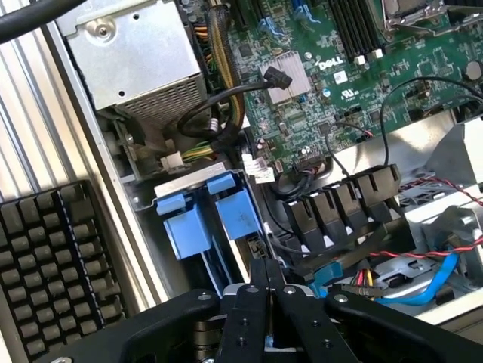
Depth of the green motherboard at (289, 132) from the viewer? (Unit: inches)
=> 12.7in
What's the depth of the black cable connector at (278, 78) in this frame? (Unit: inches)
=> 10.1in
